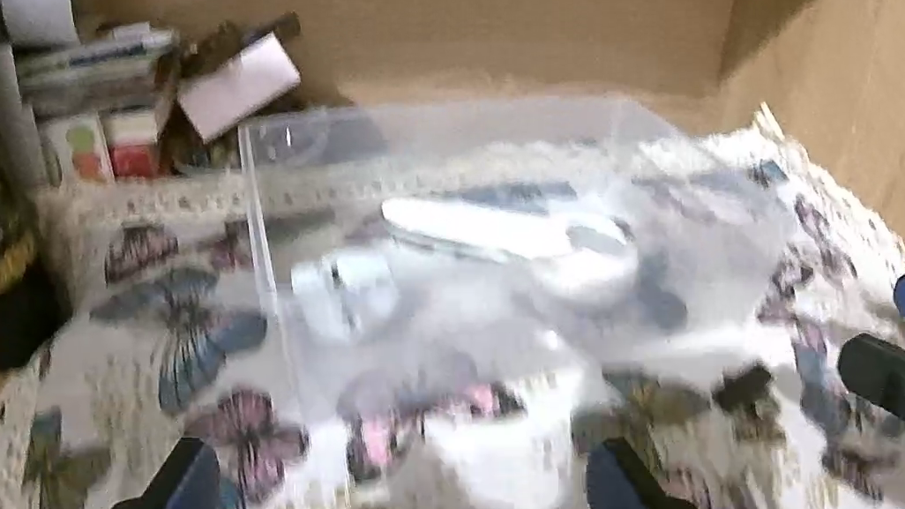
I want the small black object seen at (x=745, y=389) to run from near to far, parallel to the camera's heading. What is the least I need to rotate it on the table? 66°
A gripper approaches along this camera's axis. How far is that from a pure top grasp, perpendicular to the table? 53°
